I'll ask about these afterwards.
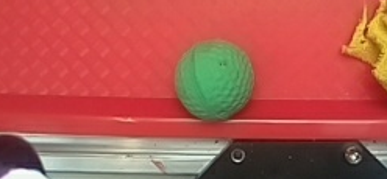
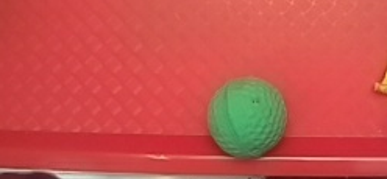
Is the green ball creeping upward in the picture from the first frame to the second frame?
no
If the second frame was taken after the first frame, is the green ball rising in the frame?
no
